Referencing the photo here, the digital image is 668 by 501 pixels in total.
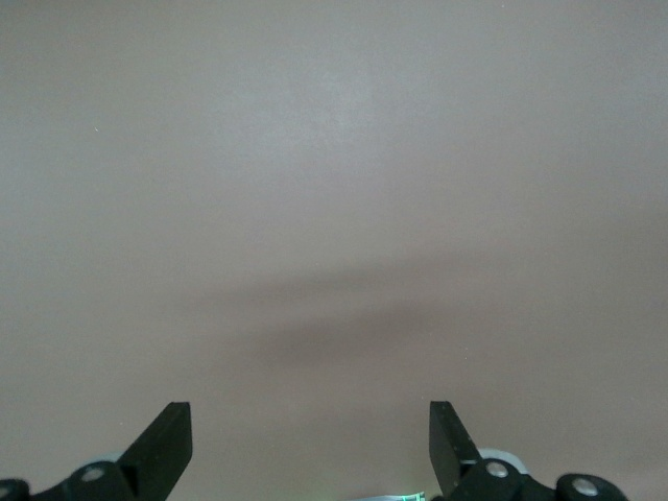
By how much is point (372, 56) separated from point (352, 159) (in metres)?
0.136

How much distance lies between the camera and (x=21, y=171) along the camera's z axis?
55.9 centimetres

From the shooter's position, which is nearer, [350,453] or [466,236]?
[466,236]

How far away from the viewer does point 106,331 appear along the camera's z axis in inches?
23.80

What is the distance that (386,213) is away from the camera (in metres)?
0.577

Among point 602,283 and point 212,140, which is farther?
point 602,283

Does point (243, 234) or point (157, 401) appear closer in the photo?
point (243, 234)

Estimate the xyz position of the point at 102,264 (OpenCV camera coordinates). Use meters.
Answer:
(-0.341, 0.014, 0.585)

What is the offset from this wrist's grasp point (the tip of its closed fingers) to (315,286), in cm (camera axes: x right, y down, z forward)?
(-2.1, -1.6, 43.1)

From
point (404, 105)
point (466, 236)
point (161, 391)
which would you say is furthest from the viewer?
point (161, 391)

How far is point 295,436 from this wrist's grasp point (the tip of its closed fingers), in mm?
531

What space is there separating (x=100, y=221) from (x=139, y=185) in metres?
0.079

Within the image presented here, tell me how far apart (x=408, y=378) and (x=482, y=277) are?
0.192 meters

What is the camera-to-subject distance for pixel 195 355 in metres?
0.613

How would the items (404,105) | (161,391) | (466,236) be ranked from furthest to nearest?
(161,391) → (466,236) → (404,105)

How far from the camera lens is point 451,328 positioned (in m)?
0.610

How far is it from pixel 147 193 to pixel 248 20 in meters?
0.271

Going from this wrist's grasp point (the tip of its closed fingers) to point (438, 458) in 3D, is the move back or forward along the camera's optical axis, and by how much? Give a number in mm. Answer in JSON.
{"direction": "back", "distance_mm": 31}

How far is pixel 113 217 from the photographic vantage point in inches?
22.54

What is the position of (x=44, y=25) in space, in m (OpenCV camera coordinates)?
(-0.382, -0.299, 0.525)

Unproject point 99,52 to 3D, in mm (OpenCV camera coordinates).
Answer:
(-315, -268, 531)

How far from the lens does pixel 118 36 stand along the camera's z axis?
1.732 ft

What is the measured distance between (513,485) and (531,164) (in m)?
0.554

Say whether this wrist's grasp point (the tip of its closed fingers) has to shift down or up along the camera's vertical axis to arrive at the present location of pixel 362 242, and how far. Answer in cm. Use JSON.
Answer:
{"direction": "up", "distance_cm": 8.0}

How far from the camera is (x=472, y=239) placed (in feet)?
1.921

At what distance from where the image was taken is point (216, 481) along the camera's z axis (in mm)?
654

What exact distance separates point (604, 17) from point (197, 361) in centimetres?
74.6
